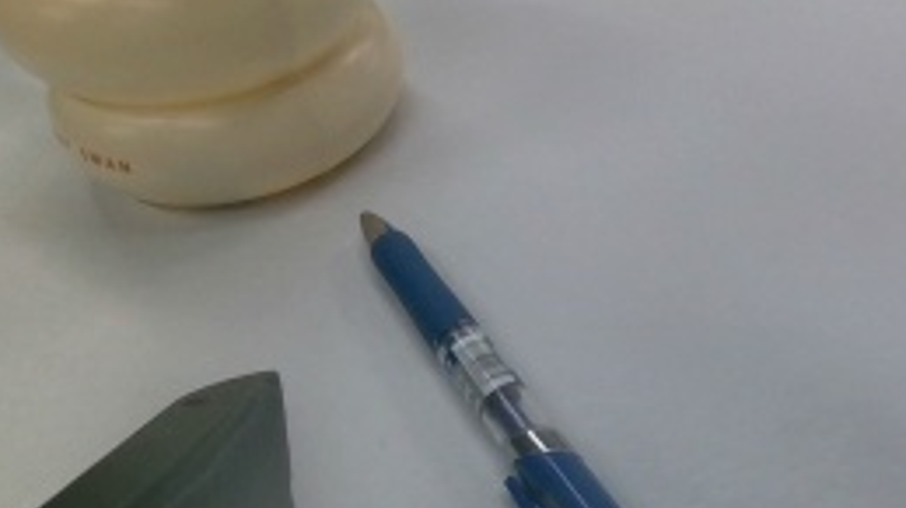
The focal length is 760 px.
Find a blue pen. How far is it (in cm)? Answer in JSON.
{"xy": [550, 474], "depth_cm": 14.0}
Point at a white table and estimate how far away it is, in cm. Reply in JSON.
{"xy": [904, 197], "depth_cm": 20.1}
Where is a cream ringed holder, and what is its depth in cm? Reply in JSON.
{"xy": [211, 78], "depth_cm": 18.5}
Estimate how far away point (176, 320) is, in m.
0.19
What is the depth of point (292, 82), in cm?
19.8
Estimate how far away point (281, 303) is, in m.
0.19
